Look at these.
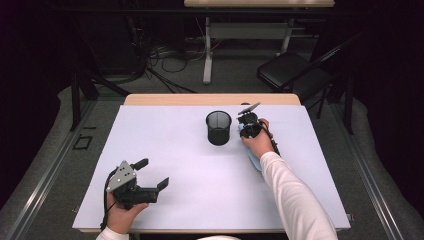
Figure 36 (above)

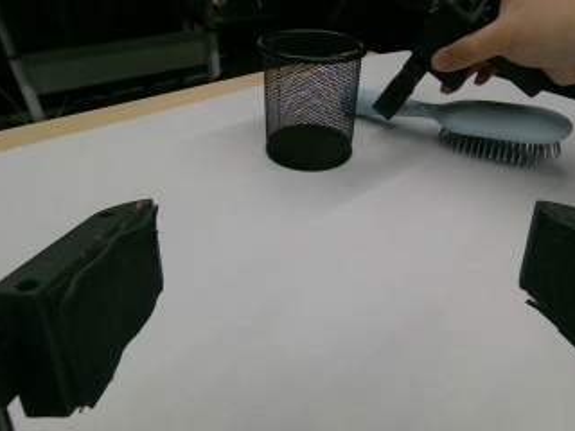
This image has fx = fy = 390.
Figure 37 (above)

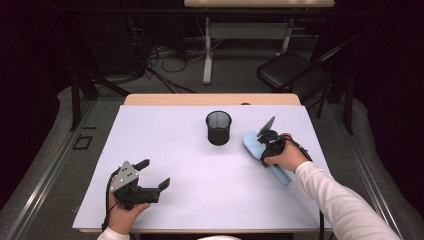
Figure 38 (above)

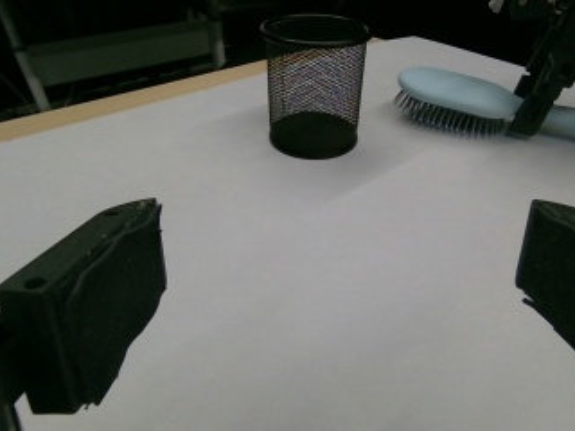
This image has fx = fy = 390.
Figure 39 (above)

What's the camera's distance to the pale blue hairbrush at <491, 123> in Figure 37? 345 millimeters
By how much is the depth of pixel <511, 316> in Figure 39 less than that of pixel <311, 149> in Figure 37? 125 millimeters
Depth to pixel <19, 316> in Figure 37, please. 59 millimeters
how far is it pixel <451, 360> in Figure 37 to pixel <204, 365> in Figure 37 129 millimeters
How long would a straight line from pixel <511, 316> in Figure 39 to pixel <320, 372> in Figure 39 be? 114 millimeters
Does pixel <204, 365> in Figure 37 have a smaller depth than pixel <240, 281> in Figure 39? Yes
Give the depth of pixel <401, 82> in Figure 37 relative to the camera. 351 millimeters
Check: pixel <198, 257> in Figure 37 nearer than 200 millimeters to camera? No
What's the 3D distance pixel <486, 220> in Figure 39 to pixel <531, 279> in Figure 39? 207 millimeters
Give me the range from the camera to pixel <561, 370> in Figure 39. 185 millimeters
